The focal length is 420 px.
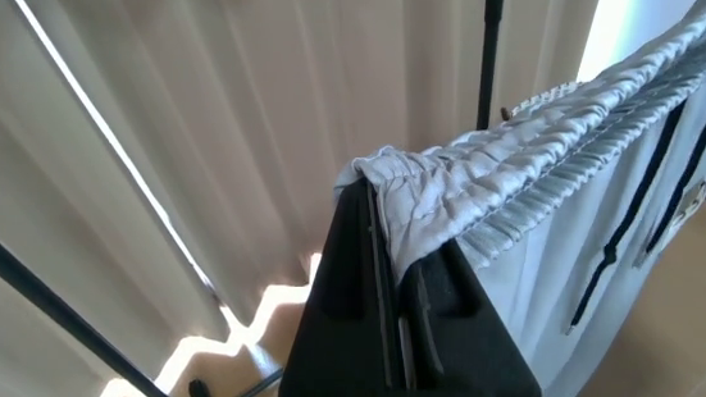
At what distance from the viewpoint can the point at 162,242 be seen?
0.854 m

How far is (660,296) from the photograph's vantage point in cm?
108.5

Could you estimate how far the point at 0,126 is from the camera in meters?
0.610

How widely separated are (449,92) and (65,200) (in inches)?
35.05

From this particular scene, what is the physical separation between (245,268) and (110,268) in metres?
0.295

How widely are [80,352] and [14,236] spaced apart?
1.258 ft

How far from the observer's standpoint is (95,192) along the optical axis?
735 mm

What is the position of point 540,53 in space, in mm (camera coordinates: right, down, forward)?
(541, -423, 1227)

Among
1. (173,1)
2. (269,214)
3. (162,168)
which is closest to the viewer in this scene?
(173,1)

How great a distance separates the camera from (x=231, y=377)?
1.062 meters

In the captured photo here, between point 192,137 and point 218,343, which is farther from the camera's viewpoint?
point 218,343

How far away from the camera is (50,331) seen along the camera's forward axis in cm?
85.1

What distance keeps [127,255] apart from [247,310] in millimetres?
371

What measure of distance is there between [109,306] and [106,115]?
16.51 inches

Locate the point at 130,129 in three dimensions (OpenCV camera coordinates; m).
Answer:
(-0.379, -0.117, 0.709)

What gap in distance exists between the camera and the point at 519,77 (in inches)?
48.59

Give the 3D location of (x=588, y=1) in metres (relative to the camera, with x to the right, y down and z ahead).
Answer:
(0.687, -0.575, 1.236)

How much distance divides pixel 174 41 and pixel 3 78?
239 mm

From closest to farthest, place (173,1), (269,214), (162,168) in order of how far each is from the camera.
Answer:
(173,1)
(162,168)
(269,214)

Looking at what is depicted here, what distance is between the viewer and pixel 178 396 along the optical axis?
3.444 ft

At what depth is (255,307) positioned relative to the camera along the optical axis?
112.1 centimetres

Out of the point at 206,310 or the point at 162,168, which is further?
the point at 206,310

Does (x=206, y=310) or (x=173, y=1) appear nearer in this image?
(x=173, y=1)
